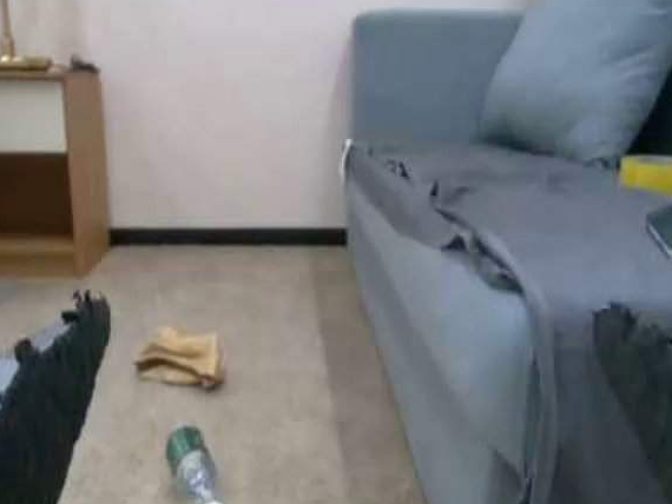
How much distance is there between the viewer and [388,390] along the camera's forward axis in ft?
3.63

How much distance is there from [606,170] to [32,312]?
133.0 cm

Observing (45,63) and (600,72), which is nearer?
(600,72)

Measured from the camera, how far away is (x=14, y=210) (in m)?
1.87

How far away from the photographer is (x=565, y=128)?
4.211ft

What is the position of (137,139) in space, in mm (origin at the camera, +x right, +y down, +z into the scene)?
(-672, -282, 1930)

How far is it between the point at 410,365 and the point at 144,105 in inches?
54.29

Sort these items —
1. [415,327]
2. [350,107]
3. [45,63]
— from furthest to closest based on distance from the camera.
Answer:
[350,107], [45,63], [415,327]

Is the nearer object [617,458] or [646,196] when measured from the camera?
[617,458]

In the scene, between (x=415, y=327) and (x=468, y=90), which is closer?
(x=415, y=327)

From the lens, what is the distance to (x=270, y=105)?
6.399 ft

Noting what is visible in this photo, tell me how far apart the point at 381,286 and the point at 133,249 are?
1102mm

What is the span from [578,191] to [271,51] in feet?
4.05

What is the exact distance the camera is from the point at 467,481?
62.5 centimetres

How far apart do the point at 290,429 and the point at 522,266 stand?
536mm

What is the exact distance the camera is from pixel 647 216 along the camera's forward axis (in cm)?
75.6

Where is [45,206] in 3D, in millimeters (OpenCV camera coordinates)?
(-975, -114, 1880)

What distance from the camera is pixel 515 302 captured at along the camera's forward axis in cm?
52.4

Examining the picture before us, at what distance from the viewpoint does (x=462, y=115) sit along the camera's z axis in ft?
5.95

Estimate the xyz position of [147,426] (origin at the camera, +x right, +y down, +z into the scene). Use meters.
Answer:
(-0.324, 0.227, 0.954)

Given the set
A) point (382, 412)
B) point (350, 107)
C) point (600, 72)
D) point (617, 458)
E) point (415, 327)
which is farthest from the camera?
point (350, 107)

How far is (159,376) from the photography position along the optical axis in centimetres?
111.4

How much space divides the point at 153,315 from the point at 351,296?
52.8cm
